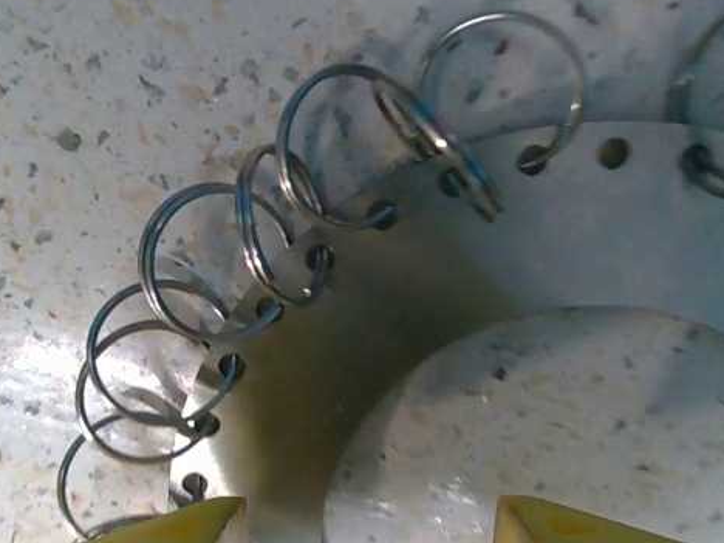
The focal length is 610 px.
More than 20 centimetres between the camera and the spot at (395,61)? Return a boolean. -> False
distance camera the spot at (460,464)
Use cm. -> About 10.1 centimetres.
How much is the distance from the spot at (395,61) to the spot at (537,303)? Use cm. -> About 4.2 centimetres.
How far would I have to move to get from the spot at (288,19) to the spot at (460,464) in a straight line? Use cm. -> About 7.5 centimetres.
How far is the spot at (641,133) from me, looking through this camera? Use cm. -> About 8.9 centimetres.
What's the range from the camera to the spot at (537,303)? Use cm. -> About 9.4 centimetres.
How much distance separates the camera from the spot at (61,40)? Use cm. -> About 9.0 centimetres.
